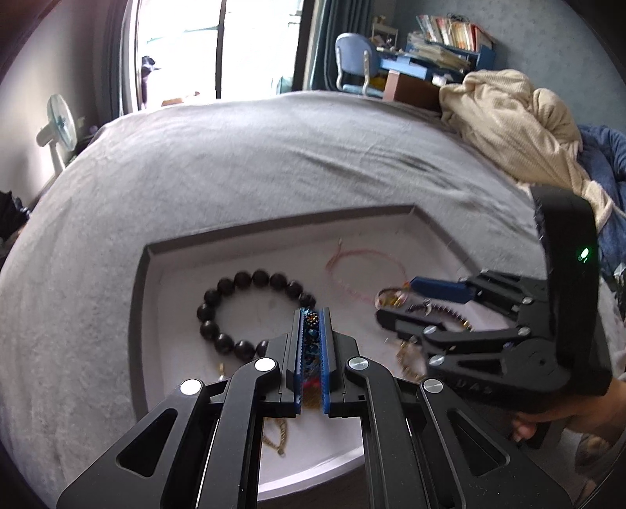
Q: Please determine how far apart the point at 333,424 and the point at 318,446 are.
[A] 37 millimetres
[B] 18 millimetres
A: B
Q: Depth reading at the point at 318,446?
[A] 115 millimetres
[B] 59 millimetres
A: A
Q: Could you estimate how far the point at 284,86 is from the camera?
[A] 1125 millimetres
[B] 1944 millimetres
[C] 651 millimetres
A: B
Q: Does the point at 140,305 or the point at 492,179 sit farther from the camera?
[A] the point at 492,179
[B] the point at 140,305
A: A
